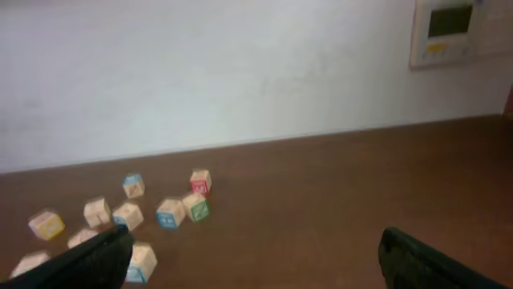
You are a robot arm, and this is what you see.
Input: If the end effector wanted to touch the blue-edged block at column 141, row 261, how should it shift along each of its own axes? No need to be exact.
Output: Left: 14 cm; down: 19 cm; forward: 16 cm
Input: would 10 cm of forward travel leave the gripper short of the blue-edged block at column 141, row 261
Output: Yes
